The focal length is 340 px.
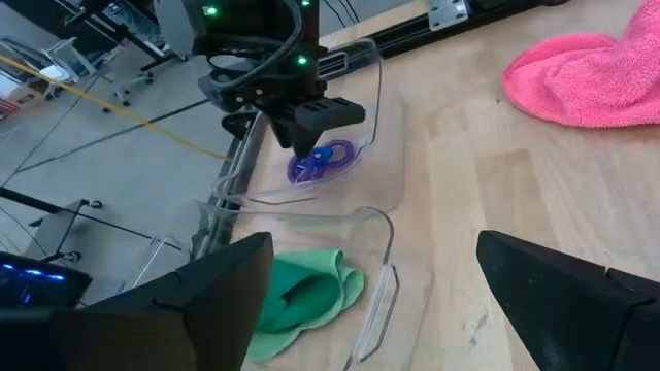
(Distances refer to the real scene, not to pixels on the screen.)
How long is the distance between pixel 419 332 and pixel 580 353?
0.222 m

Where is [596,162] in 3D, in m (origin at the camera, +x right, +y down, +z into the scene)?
(0.219, -0.022, 0.275)

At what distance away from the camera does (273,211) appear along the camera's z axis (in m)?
0.440

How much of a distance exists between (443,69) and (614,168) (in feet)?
0.724

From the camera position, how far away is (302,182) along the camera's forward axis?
43.3cm

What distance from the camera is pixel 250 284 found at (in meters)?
0.087

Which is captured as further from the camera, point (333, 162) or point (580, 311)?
point (333, 162)

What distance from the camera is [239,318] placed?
0.262ft

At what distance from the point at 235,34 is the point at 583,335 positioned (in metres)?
0.280

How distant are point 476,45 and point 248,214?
36.6cm

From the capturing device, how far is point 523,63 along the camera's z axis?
1.086 feet

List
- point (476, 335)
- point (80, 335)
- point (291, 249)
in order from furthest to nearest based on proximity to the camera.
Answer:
point (291, 249), point (476, 335), point (80, 335)

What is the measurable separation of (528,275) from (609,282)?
1.8 cm

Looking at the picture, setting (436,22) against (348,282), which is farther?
(436,22)

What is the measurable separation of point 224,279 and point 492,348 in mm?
238

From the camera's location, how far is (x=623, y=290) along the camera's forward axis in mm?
61

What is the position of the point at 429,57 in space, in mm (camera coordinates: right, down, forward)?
(129, -175, 444)

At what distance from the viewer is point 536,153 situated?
305mm

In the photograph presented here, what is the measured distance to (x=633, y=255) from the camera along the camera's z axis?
229mm

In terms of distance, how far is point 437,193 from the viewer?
1.095 feet

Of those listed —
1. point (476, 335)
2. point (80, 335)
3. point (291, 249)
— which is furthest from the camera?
point (291, 249)

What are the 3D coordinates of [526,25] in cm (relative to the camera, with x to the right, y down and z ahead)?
(22.8, -19.2, 38.9)

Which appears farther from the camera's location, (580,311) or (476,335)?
(476,335)
